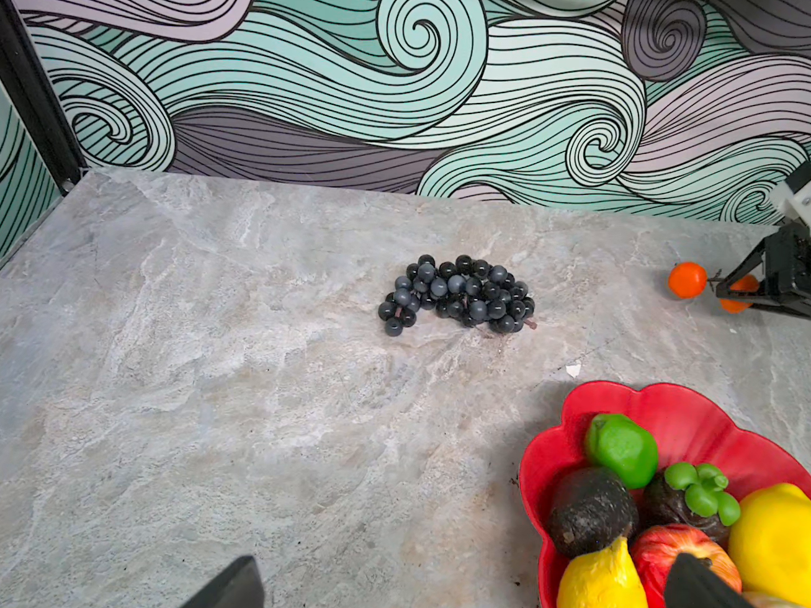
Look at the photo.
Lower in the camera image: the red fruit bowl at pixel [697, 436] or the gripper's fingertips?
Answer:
the gripper's fingertips
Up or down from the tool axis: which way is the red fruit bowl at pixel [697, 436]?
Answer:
down
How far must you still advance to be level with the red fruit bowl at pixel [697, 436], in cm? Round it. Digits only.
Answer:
23
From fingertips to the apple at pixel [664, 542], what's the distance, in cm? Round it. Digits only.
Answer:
23
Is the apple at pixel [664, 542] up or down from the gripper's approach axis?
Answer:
down
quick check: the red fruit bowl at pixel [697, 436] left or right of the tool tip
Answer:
right
